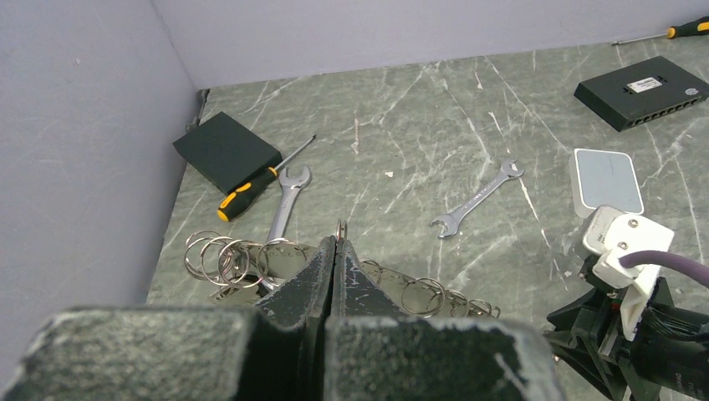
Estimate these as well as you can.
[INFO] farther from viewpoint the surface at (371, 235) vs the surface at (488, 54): The surface at (488, 54)
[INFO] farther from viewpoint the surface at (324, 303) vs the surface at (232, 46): The surface at (232, 46)
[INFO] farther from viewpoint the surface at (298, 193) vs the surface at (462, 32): The surface at (462, 32)
